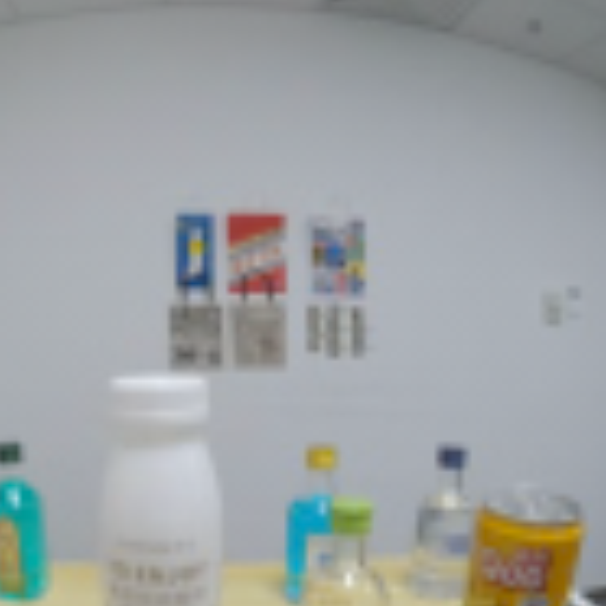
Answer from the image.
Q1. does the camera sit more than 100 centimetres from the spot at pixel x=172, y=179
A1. Yes.

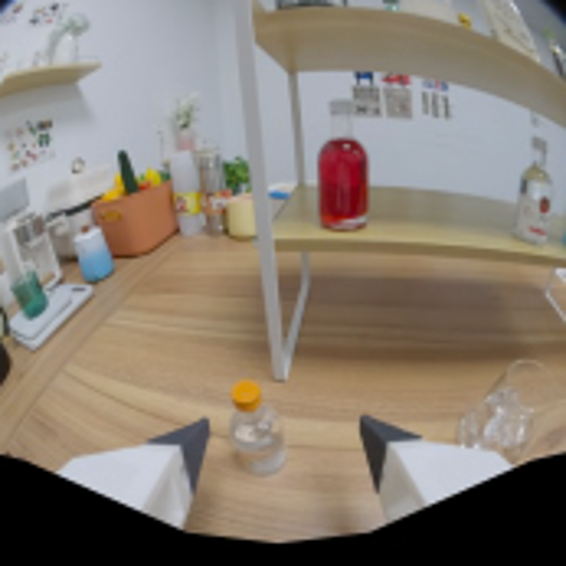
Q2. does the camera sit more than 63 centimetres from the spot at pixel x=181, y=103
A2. Yes.

